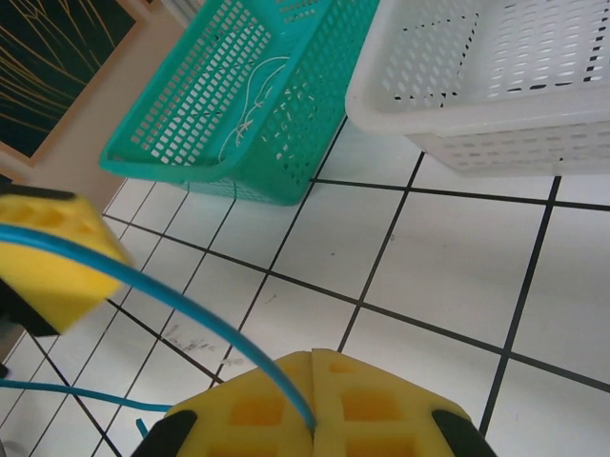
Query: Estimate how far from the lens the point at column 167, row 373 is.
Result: 34.9 cm
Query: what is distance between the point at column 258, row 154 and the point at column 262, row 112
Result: 3.2 cm
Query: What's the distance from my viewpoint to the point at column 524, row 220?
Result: 24.0 cm
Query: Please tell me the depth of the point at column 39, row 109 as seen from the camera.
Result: 59.5 cm
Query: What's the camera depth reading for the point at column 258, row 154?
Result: 28.8 cm
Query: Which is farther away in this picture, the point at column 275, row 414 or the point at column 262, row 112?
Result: the point at column 262, row 112
